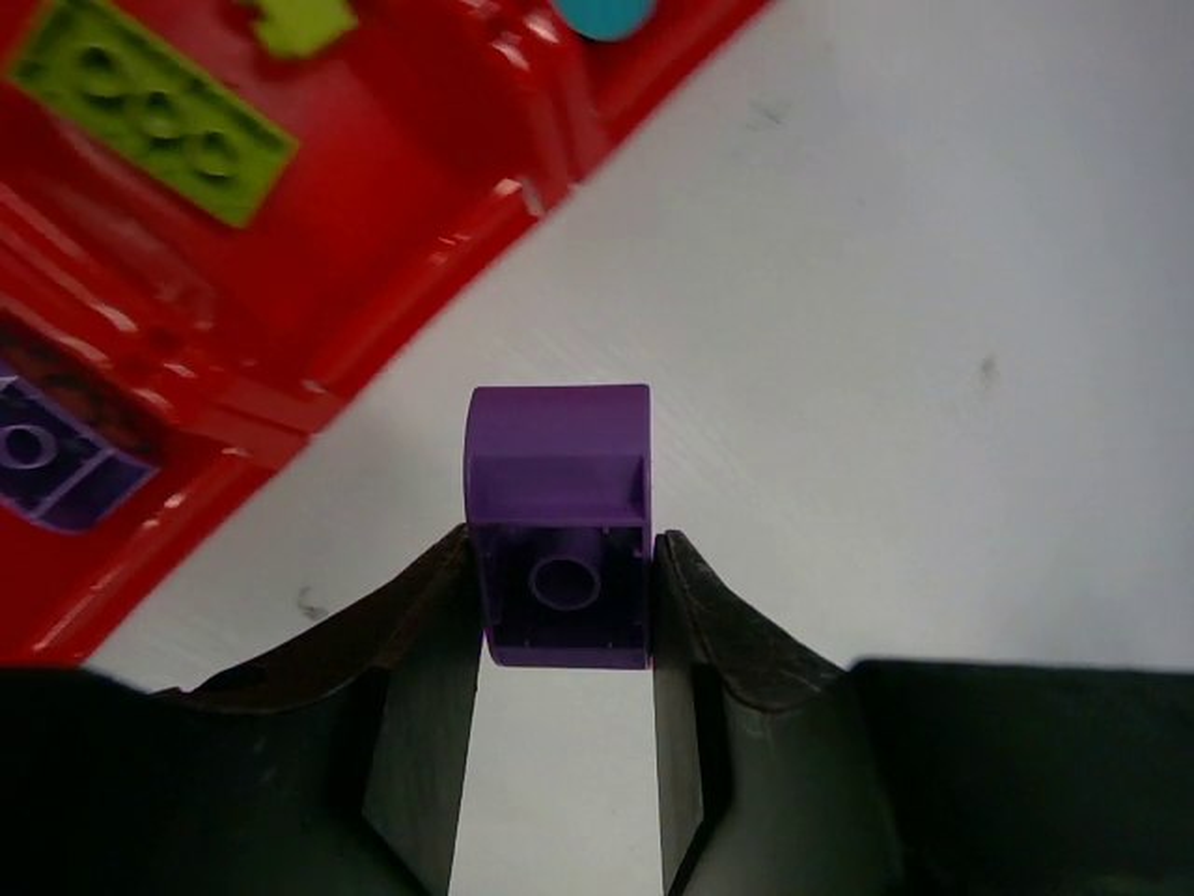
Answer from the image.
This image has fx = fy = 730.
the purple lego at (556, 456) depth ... 4.8 inches.
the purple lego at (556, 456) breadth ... 1.2 inches.
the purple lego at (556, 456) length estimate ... 2.1 inches.
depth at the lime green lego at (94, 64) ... 7.6 inches.
